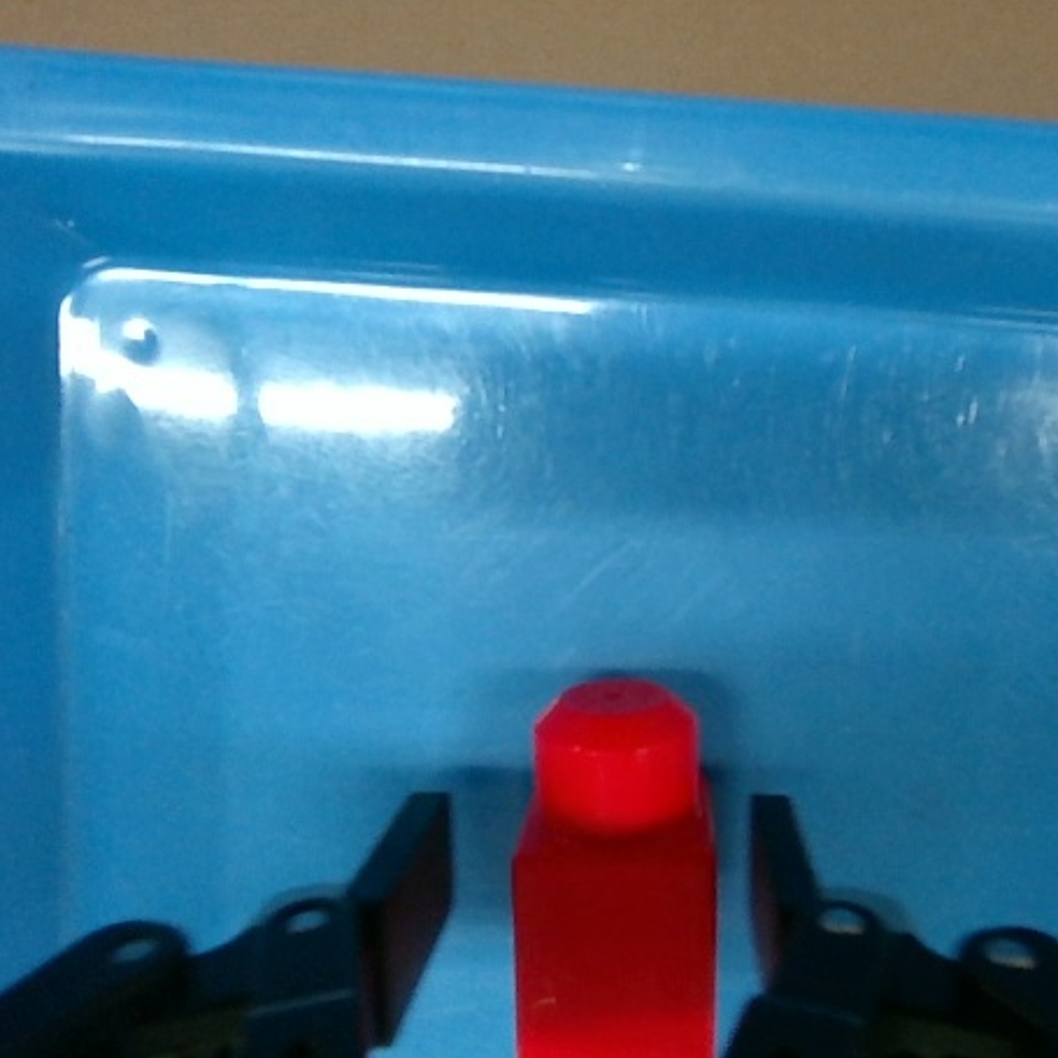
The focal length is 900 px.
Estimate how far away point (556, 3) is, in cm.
14.7
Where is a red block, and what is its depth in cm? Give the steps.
Position in the image: (615, 921)
Endpoints: (512, 877), (717, 877)
Size in the image = 717 - 512 = 205 px
True size: about 3.1 cm
Distance = focal length * true size / size in the image = 900 * 3.1 / 205 = 13.6 cm
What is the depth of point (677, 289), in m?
0.150
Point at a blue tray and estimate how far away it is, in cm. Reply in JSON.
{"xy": [601, 480], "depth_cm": 15.7}
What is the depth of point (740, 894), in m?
0.167
